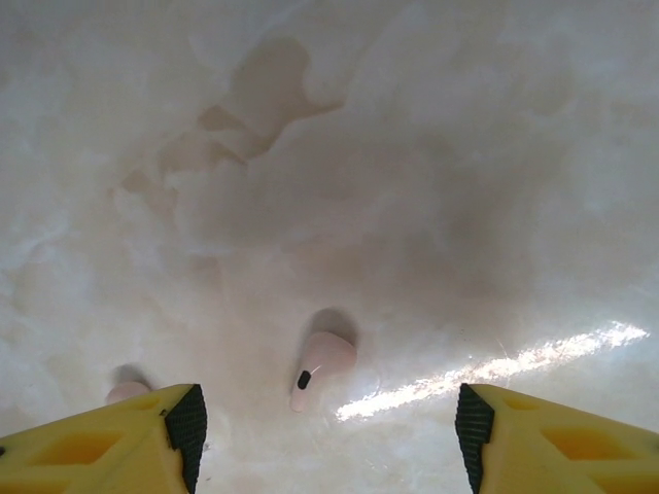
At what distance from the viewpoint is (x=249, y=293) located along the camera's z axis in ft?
0.445

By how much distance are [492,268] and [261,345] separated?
7.9 centimetres

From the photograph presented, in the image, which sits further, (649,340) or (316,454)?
(316,454)

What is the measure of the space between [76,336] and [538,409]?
0.527ft

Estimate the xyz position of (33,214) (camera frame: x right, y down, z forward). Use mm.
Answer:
(-110, -14, 149)

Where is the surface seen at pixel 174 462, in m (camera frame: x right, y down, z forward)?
(-0.030, 0.041, 0.078)

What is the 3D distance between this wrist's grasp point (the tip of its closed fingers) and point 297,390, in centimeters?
4.8

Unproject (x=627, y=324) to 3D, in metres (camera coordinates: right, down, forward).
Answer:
(0.083, 0.020, 0.111)

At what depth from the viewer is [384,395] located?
133mm

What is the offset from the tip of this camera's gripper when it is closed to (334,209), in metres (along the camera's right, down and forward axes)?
(0.001, -0.048, 0.030)

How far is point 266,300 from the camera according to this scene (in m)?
0.135

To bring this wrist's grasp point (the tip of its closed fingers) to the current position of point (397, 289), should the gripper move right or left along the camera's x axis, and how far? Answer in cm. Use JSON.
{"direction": "right", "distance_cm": 2.0}

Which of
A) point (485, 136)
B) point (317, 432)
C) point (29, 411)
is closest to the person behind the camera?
point (485, 136)

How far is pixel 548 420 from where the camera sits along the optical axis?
7.1 centimetres

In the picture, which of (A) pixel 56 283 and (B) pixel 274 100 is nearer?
(B) pixel 274 100

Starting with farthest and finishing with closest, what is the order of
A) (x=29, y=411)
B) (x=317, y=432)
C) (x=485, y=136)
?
(x=29, y=411)
(x=317, y=432)
(x=485, y=136)

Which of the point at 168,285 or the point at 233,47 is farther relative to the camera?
the point at 168,285

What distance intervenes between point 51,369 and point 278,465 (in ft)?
0.331

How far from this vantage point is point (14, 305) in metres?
0.161

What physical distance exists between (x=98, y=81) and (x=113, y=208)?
4.2cm

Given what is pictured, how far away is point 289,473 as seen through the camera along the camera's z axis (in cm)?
14.9

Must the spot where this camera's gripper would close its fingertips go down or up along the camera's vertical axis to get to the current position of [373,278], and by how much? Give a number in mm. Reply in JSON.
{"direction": "up", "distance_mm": 27}

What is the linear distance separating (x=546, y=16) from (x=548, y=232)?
55 millimetres

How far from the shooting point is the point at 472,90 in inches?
4.22

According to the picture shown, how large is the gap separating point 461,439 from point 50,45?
0.557 ft

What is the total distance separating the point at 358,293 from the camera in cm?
12.7

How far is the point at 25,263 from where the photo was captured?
6.11 inches
